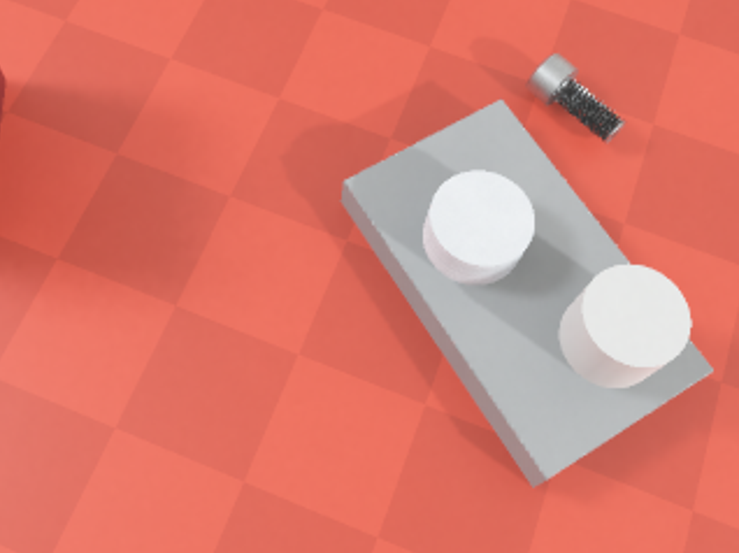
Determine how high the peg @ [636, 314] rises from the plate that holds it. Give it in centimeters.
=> 2.6
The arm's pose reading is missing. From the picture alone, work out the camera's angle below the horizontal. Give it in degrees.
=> 68
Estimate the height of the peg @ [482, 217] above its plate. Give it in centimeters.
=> 1.8
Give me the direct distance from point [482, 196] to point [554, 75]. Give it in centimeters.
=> 7.4
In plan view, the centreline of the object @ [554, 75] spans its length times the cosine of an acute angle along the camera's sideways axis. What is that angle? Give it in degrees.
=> 46
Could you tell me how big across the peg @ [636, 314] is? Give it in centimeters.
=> 3.5
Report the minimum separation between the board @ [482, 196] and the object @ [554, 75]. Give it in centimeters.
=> 1.8
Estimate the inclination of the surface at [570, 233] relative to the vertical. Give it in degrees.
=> 90
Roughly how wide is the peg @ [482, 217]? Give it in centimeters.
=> 3.6
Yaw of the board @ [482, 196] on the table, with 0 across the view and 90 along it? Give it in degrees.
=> 58
